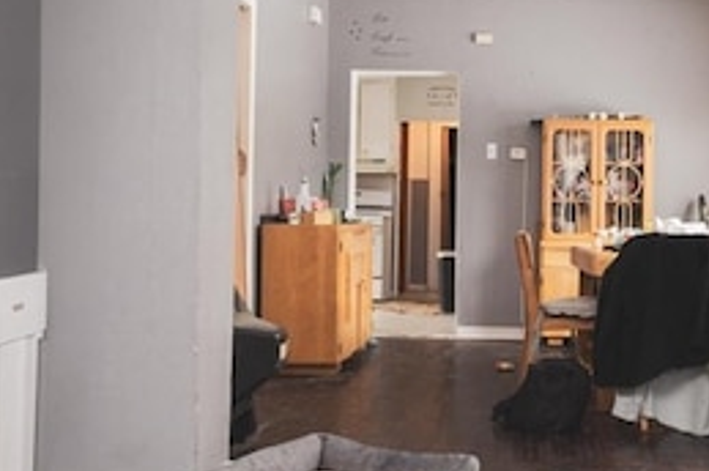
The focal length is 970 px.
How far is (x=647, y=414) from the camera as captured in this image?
163 inches

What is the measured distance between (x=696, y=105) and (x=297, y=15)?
3069mm

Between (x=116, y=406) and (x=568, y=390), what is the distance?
2013 mm

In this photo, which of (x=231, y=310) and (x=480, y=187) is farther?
(x=480, y=187)

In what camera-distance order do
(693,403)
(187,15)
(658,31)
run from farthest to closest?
(658,31) > (693,403) > (187,15)

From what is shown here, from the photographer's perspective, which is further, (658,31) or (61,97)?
(658,31)

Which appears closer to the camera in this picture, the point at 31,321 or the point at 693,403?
the point at 31,321

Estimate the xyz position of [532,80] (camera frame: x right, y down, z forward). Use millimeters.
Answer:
(1370, -1185, 7294)

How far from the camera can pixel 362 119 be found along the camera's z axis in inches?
395

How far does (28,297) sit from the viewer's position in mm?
2997

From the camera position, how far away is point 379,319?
8295 millimetres

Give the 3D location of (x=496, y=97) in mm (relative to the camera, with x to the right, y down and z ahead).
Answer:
(1100, -1059, 7332)

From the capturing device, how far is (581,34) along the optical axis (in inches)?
286

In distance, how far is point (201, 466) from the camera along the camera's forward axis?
310 cm

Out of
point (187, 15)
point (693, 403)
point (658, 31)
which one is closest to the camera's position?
point (187, 15)

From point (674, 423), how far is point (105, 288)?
2465 millimetres

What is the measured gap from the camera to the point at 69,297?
3.10 metres

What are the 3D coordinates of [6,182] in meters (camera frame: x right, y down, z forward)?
(-0.97, -0.15, 2.93)

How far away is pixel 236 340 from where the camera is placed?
12.1 ft

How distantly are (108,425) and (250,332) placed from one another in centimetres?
78

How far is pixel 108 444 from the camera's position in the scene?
3098mm

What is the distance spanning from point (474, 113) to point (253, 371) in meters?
4.08

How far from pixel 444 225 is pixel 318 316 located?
4760 millimetres
